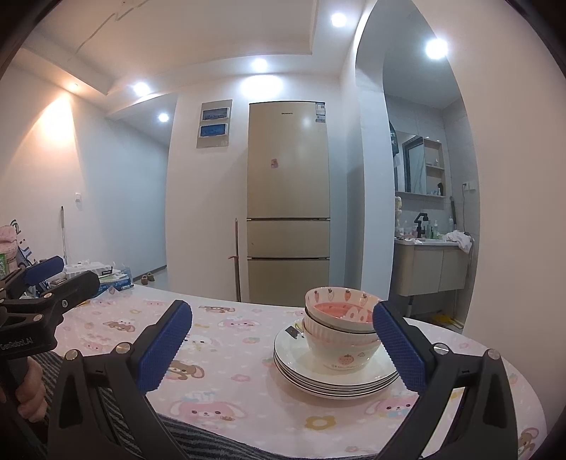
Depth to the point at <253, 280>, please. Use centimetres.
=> Maybe 137.7 cm.
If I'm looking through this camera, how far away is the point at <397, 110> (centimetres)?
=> I'd say 174.4 cm.
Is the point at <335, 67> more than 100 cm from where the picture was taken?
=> yep
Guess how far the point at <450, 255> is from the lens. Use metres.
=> 1.386 m, roughly.
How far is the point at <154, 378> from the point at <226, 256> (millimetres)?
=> Best guess: 1858 mm.
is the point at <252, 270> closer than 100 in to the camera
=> yep
